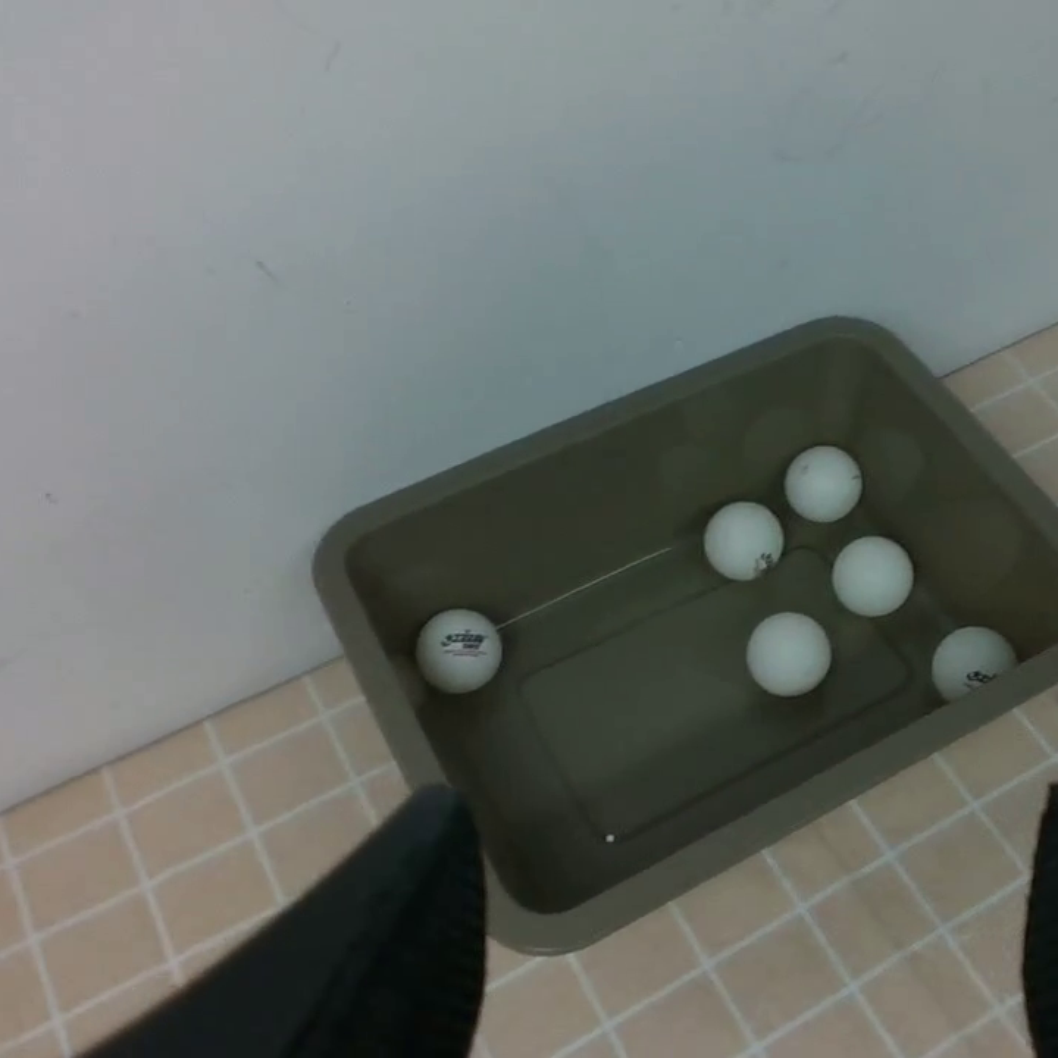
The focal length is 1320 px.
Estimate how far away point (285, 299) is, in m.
0.493
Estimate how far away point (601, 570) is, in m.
0.681
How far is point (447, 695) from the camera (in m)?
0.639
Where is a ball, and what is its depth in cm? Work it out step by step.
Position in the image: (788, 648)
Edge pixels: (780, 613), (796, 695)
Size in pixels = sqrt((796 - 780)^2 + (695 - 613)^2) = 84 px
Physical size: about 3.9 cm
Depth = focal length * physical size / size in pixels = 1320 * 3.9 / 84 = 61.3 cm
